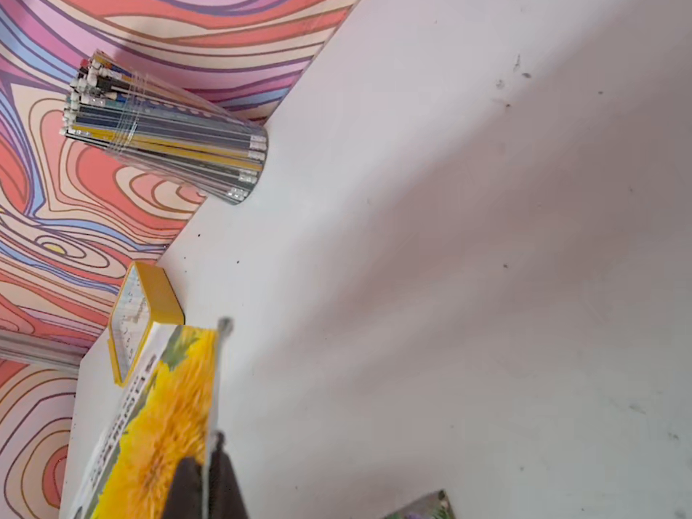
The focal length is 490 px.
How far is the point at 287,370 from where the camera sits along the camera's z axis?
0.38 meters

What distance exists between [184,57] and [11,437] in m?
0.67

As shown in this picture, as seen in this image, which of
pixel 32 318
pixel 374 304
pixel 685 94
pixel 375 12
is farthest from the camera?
pixel 32 318

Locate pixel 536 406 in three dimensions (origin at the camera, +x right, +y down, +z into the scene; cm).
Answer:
(7.6, 5.7, 24.8)

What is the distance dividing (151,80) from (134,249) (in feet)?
1.07

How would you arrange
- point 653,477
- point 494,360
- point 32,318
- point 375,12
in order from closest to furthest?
point 653,477
point 494,360
point 375,12
point 32,318

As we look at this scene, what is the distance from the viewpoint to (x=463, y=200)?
0.30 metres

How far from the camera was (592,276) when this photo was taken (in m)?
0.24

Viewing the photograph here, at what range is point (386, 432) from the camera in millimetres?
301

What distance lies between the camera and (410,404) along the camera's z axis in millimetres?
295

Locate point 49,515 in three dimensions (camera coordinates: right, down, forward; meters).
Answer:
(-0.472, 0.386, 0.728)

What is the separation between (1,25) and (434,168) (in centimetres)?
42.7

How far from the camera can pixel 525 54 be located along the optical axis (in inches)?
11.59

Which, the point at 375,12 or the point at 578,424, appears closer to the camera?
the point at 578,424

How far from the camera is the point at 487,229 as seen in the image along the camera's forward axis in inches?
11.24

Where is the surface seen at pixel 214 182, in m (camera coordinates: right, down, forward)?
(-0.132, -0.072, 0.468)

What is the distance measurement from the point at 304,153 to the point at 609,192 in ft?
0.81

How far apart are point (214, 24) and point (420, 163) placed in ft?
0.86

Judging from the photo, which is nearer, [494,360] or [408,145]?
[494,360]

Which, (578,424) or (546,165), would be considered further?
(546,165)

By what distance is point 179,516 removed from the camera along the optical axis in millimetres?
77

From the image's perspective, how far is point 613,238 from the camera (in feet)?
0.79

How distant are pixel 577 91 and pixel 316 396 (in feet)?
0.73
